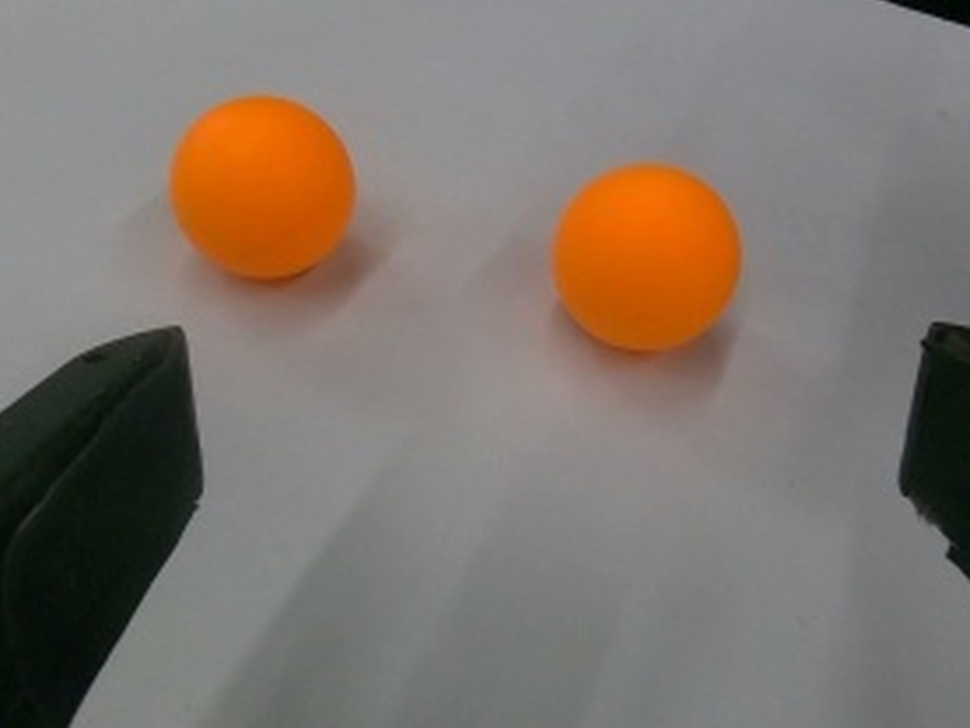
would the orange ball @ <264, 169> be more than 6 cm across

no

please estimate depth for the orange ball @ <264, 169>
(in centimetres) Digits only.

15.4

